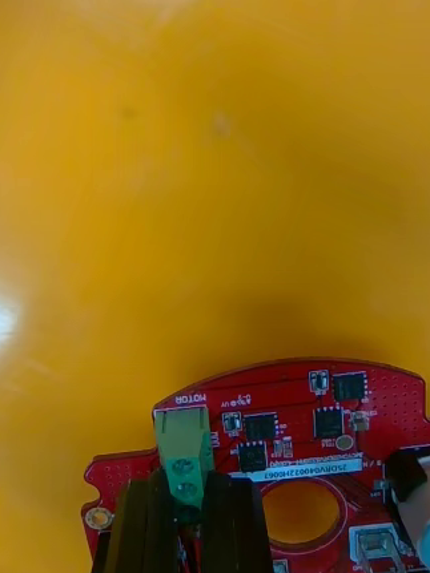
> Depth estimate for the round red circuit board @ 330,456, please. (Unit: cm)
It's roughly 11.6 centimetres from the lens.
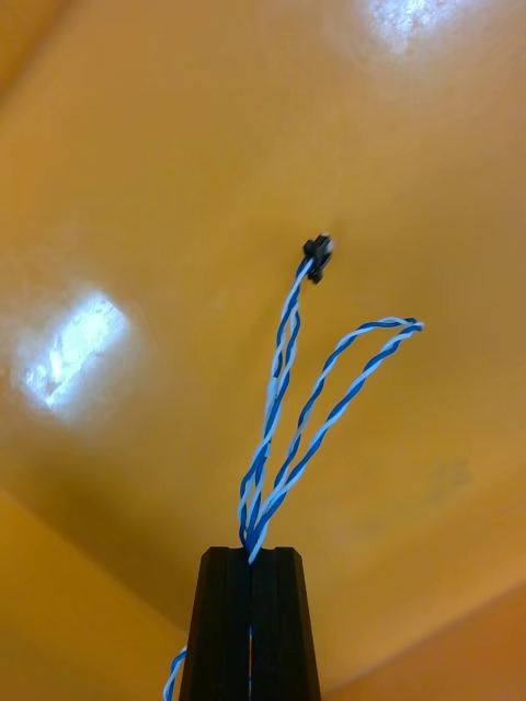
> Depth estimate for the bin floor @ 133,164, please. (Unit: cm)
It's roughly 13.7 centimetres from the lens.
